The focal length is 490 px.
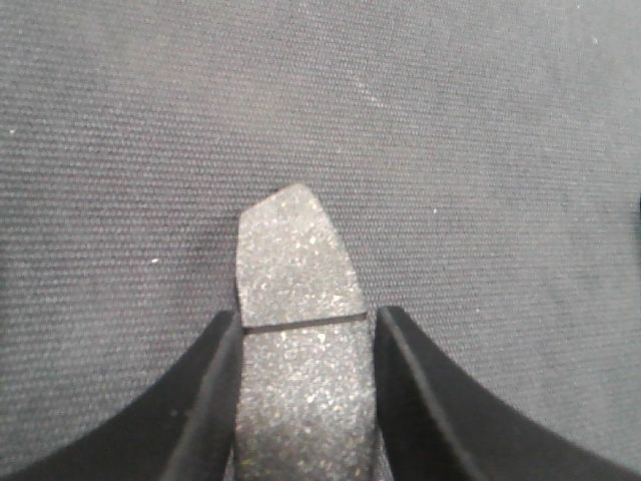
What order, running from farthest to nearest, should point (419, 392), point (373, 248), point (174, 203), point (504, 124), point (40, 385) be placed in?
point (504, 124), point (373, 248), point (174, 203), point (40, 385), point (419, 392)

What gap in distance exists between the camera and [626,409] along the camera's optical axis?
21.2 cm

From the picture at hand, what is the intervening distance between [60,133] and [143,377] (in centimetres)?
7.5

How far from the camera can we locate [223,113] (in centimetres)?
16.8

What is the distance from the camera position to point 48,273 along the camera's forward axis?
139mm

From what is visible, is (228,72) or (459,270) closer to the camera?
(228,72)

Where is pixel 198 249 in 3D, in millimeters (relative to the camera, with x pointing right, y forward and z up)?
(-35, 156, -9)

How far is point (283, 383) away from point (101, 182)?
0.272 ft

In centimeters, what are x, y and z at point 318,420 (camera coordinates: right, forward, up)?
(0.2, 10.6, -4.3)

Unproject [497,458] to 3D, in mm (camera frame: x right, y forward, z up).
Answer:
(23, 62, -30)

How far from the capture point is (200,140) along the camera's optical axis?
0.163 metres

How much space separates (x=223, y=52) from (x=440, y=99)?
0.298ft

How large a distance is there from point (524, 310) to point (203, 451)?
16.0 cm

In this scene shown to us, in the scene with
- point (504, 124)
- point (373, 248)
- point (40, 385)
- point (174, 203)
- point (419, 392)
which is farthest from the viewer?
point (504, 124)

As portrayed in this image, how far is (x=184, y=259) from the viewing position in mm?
153

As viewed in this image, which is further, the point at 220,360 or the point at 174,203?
the point at 174,203

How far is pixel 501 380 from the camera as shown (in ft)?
0.620

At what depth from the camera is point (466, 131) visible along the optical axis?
20.8 cm

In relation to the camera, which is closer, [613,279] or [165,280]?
[165,280]

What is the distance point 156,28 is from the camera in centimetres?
16.5

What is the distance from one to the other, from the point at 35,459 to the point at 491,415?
0.385ft

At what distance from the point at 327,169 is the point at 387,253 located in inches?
1.48

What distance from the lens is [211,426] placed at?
8.5cm
